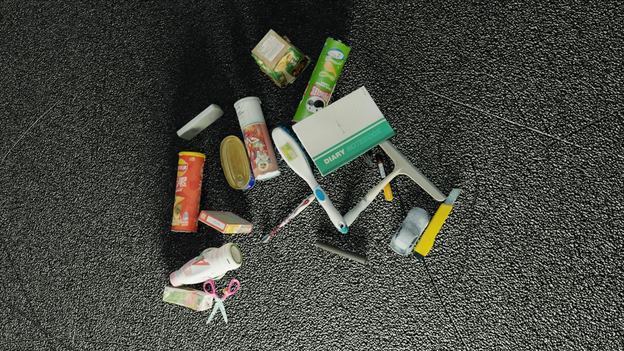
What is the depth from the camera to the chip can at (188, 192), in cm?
121.6
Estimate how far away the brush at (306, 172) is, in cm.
111.1
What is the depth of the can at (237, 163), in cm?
119.8
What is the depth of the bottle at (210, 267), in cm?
116.0
